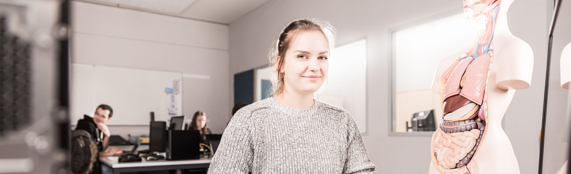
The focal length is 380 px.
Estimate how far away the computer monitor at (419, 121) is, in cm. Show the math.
Endpoints: (406, 122), (435, 122)
Actual span ≈ 26.6 cm
Span in pixels = 435 - 406 = 29 px
Depth = focal length * actual span / span in pixels = 380 * 26.6 / 29 = 348.6 cm
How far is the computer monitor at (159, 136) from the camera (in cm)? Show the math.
Endpoints: (158, 121), (158, 152)
Actual span ≈ 33.5 cm
Span in pixels = 152 - 121 = 31 px
Depth = focal length * actual span / span in pixels = 380 * 33.5 / 31 = 410.6 cm
